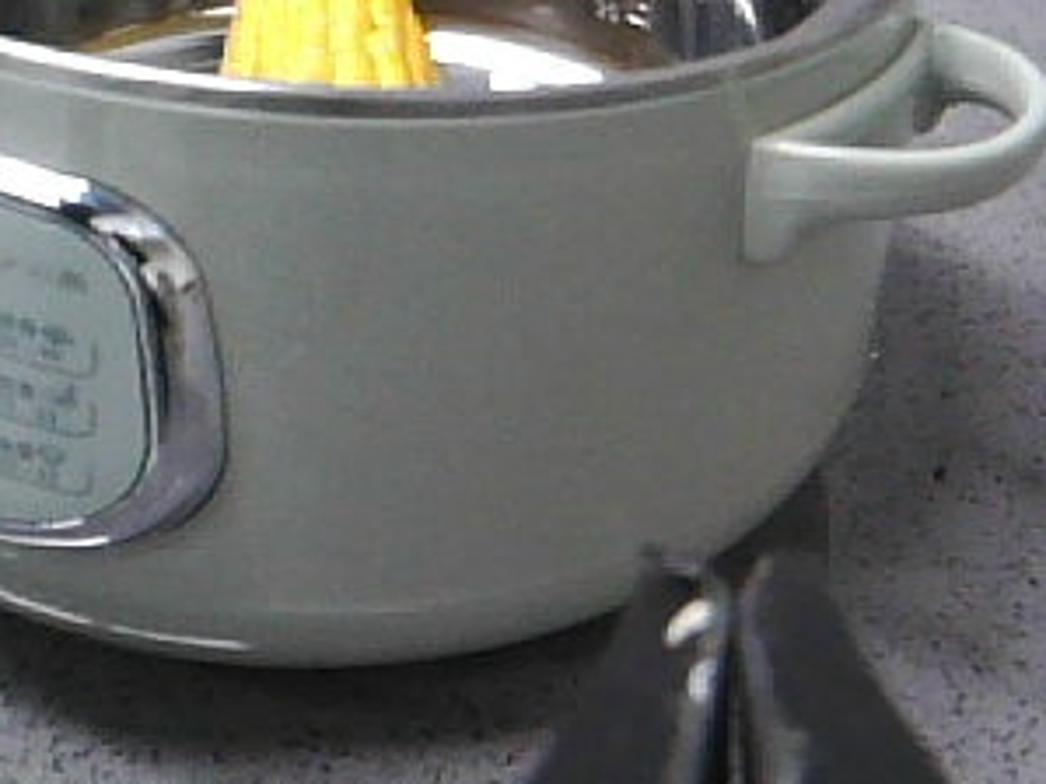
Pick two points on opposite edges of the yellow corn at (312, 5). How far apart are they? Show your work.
Real span ~ 4.2 cm
Edge pixels: (236, 5), (414, 5)
Span in pixels = 414 - 236 = 178 px
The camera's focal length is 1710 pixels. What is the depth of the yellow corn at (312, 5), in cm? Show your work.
Distance = focal length * real span / span in pixels = 1710 * 4.2 / 178 = 40.3 cm
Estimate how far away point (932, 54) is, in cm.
34.4
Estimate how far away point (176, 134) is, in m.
0.260
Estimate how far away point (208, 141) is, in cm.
26.0
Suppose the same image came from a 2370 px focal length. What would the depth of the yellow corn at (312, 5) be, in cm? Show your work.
Distance = focal length * real span / span in pixels = 2370 * 4.2 / 178 = 55.9 cm
